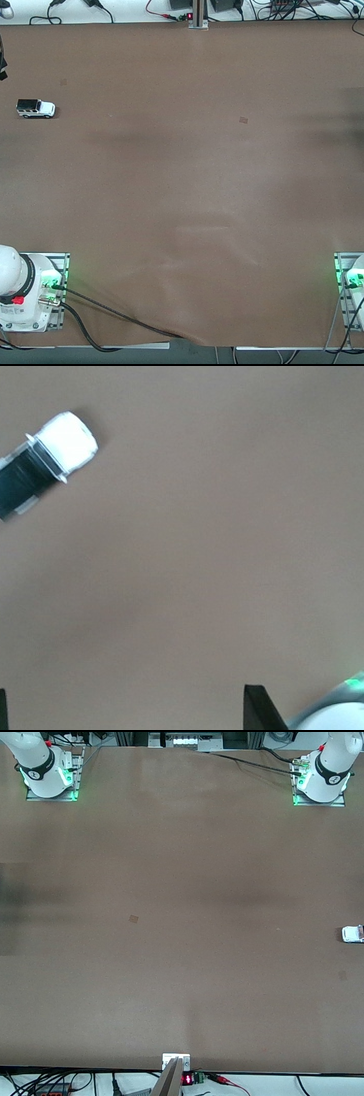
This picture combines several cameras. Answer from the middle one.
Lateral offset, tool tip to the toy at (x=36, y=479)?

Left: 10.6 centimetres.

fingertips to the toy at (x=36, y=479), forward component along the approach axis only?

24.3 centimetres.

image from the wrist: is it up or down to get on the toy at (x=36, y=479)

Up.

